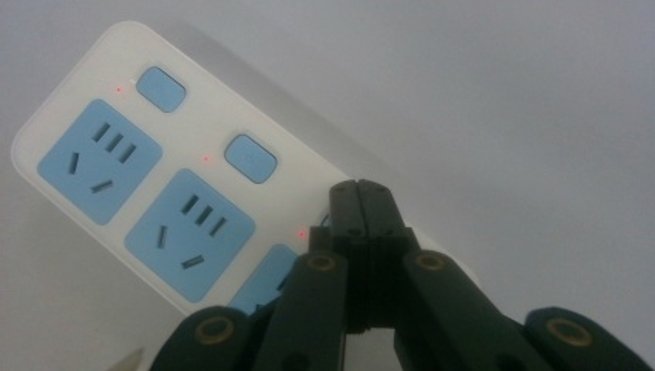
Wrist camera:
- Judging from the image, how far is the small red light at (118,90) from pixel (607,124)? Use centimeters. No need to be exact. Format: JSON
- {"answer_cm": 20}
- ok so the small red light at (118,90) and pixel (57,40), which one is further away from the camera in this shot
Format: JSON
- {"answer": "pixel (57,40)"}
- Please tell me the depth of pixel (62,207) as seen from the camera. Use centimeters. No need to be exact. Format: JSON
- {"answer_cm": 12}
- Is pixel (436,121) nearer than 20 cm to the camera or not? Format: JSON
- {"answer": true}
- i need the depth for pixel (62,44)
Use centimeters. No need to be exact. Format: JSON
- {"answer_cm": 15}
- Now find how far pixel (110,241) is from pixel (48,172). Use centimeters. No need to be exact. Format: JSON
- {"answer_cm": 3}
- Camera distance of pixel (48,172)? Use centimeters. No need to be exact. Format: JSON
- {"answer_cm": 12}
- Find the depth of pixel (110,241). Use centimeters. No need to be exact. Format: JSON
- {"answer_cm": 11}
